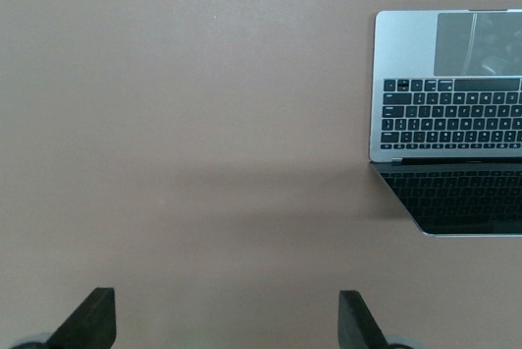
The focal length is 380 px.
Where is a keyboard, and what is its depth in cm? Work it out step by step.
Pixel: (500, 112)
Edge pixels: (471, 79), (471, 147)
Span in pixels = 147 - 79 = 68 px
Actual span: about 9.9 cm
Depth = focal length * actual span / span in pixels = 380 * 9.9 / 68 = 55.3 cm
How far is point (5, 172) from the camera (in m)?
0.574
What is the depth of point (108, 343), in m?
0.145
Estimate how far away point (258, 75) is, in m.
0.540
